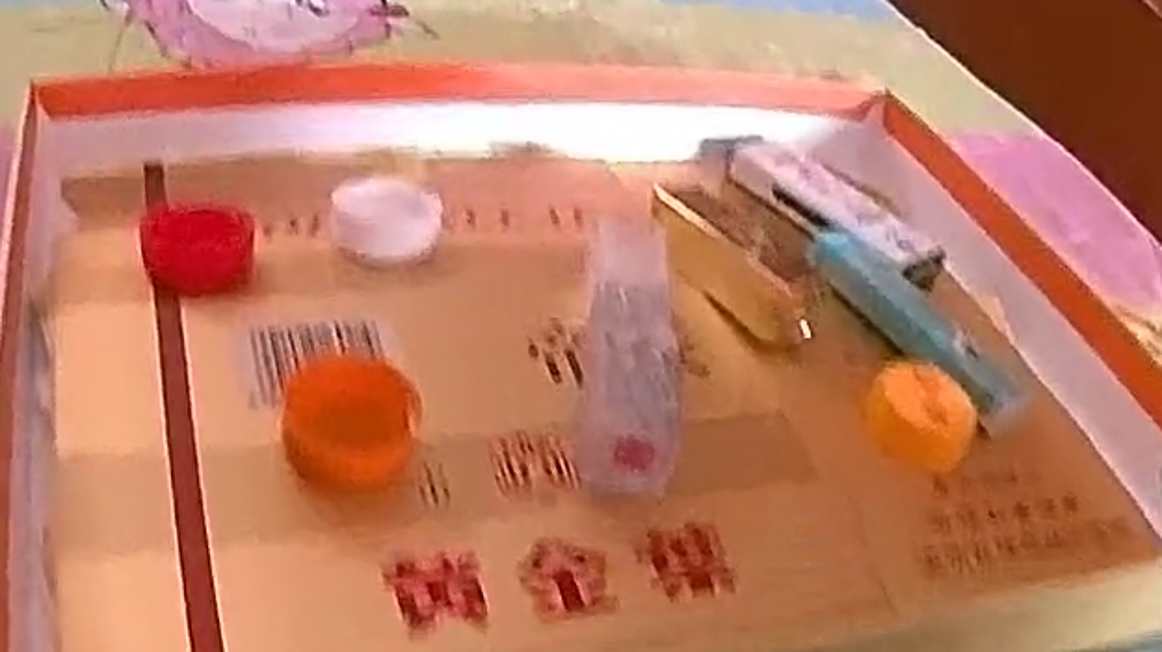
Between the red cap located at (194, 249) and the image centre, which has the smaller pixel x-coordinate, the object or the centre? the object
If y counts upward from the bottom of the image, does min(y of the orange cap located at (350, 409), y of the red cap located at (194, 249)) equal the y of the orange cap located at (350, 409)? yes
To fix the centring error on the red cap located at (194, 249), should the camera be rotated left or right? left
